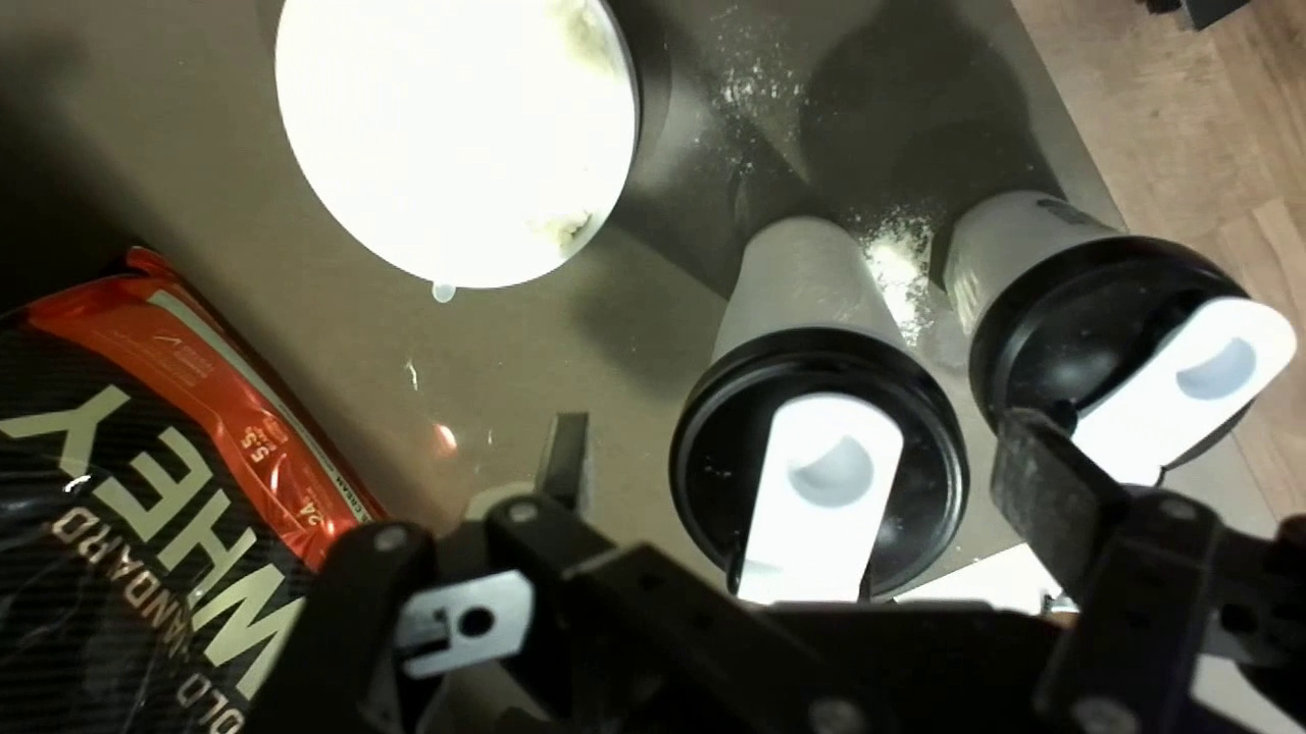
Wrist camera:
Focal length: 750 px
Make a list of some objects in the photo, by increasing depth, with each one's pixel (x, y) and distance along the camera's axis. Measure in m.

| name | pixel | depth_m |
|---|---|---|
| shaker bottle | [813, 458] | 0.209 |
| shaker bottle | [1145, 349] | 0.249 |
| white round container | [471, 144] | 0.342 |
| whey protein bag | [167, 516] | 0.376 |

